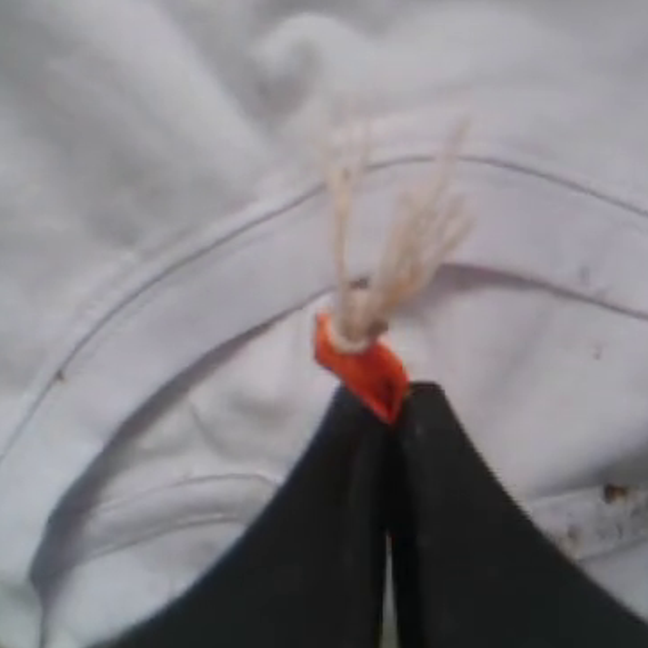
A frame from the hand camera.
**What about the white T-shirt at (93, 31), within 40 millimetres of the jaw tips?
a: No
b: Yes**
a

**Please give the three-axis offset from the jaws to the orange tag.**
3 millimetres to the left, 10 millimetres up and 1 millimetre forward

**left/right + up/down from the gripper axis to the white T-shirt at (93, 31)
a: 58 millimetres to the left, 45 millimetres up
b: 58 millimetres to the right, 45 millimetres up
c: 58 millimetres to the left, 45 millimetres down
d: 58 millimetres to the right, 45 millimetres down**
a

